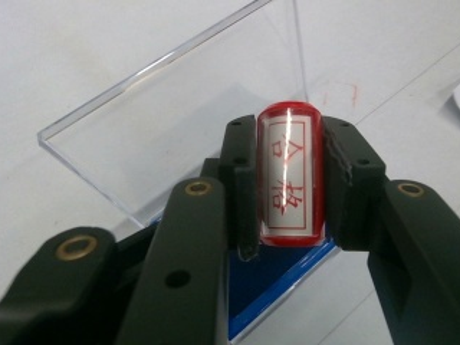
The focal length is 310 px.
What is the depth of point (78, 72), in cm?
23.7
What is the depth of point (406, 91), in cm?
24.6
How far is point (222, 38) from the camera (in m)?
0.25
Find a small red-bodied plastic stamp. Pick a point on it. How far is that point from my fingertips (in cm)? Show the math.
Where the fingertips would meet: pixel (279, 159), depth ≈ 10.8 cm
Small red-bodied plastic stamp: pixel (289, 135), depth ≈ 10.2 cm
Forward = object depth - fingertip depth = 10.2 - 10.8 = -0.6 cm
Right of the fingertips ≈ 0.3 cm
Down from the fingertips ≈ -0.7 cm
Straight-line distance = √(forward² + right² + down²) = √((-0.6)² + 0.3² + (-0.7)²) = 1.0 cm
